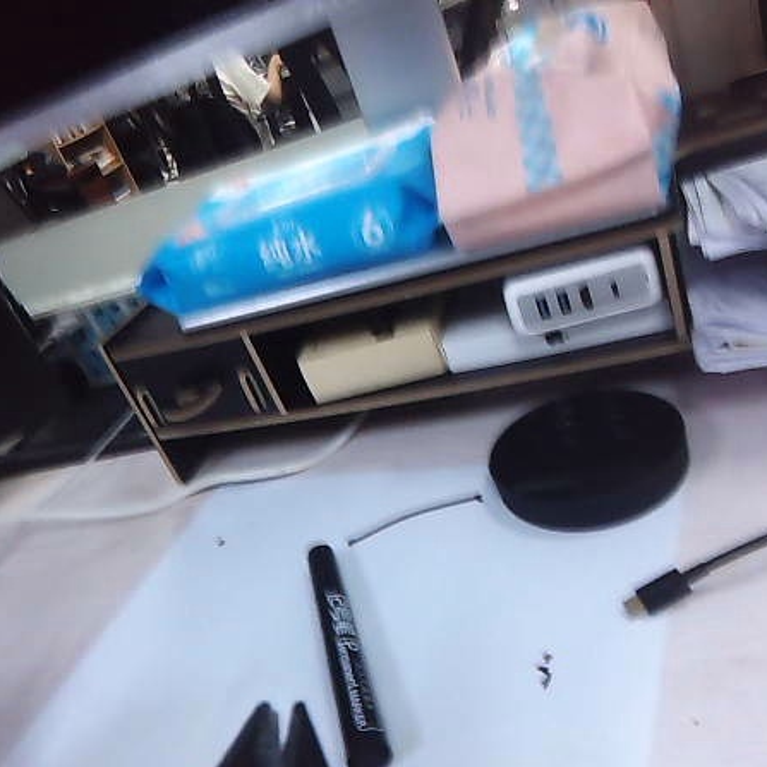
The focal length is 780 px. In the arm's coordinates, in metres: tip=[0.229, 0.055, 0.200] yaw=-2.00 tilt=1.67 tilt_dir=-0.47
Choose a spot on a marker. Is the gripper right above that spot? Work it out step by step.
Marker: at (349, 658)
Going straight down, the gripper lands: below the image
Offset right in the image ≈ -0.060 m
Offset up in the image ≈ 0.192 m
Image right, in the arm's axes = (cos(yaw), sin(yaw)) = (cos(-2.00), sin(-2.00)) = (-0.416, -0.909)
Image up, in the arm's axes = (-sin(yaw), cos(yaw)) = (0.909, -0.416)
Move = offset right * image right + offset up * image up = -0.060 * (-0.416, -0.909) + 0.192 * (0.909, -0.416) = (0.199, -0.025) m
New position = tip + move = (0.229, 0.055) + (0.199, -0.025) = (0.428, 0.030) m
Distance to move = sqrt(0.199^2 + (-0.025)^2) = 0.201 m
Lined up (within 0.02 m)? 0.201 >= 0.02, so no
